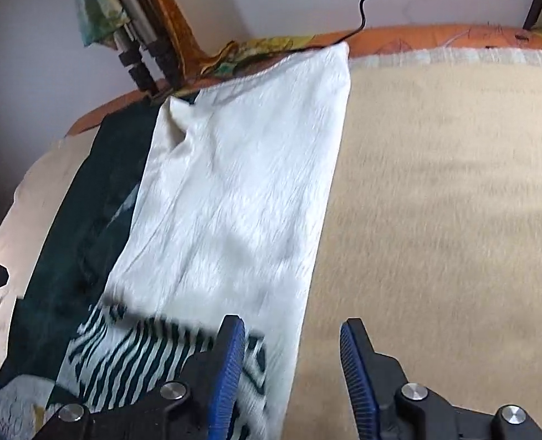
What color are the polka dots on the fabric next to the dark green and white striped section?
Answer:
The plain fabric next to the striped section is white and has no polka dots.
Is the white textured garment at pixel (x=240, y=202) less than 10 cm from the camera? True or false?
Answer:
false
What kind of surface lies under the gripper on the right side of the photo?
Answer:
A plain tan fabric surface
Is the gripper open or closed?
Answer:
The gripper is open, with a gap between its two dark fingers.
